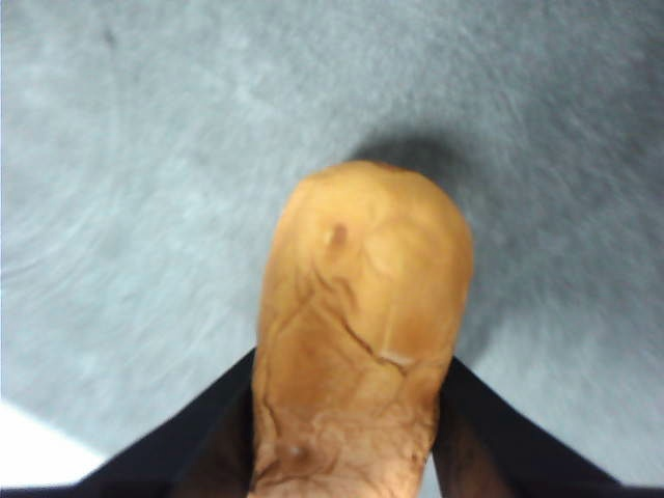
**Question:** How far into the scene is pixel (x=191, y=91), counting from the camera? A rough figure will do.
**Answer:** Somewhere near 0.14m.

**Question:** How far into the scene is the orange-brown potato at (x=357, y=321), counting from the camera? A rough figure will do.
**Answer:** Somewhere near 0.10m.

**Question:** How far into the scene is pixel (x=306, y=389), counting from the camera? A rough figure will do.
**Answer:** Somewhere near 0.10m.

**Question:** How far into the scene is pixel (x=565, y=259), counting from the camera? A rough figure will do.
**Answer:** Somewhere near 0.13m.

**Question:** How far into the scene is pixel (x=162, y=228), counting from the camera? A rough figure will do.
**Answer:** Somewhere near 0.15m.

